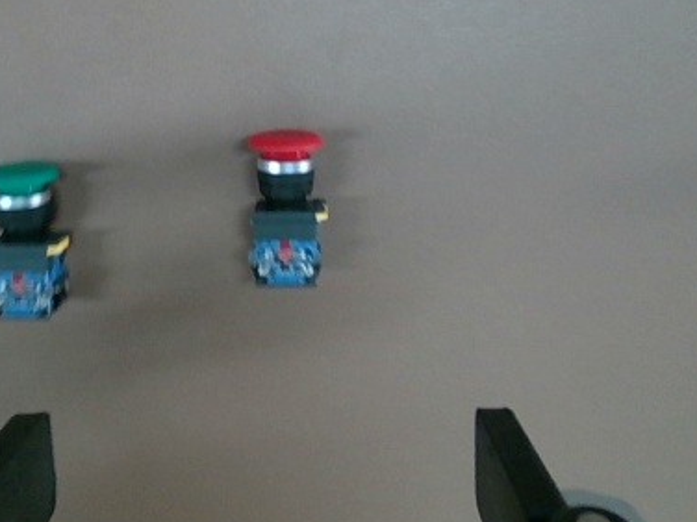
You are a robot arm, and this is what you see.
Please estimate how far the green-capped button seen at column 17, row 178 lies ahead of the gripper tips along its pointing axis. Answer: 0.207 m from the fingertips.
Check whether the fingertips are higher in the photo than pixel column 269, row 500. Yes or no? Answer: Yes.
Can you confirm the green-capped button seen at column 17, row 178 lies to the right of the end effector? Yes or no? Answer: No
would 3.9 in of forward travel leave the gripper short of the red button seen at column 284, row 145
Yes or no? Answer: Yes
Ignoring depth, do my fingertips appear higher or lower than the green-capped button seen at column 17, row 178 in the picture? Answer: The fingertips are lower in the picture.
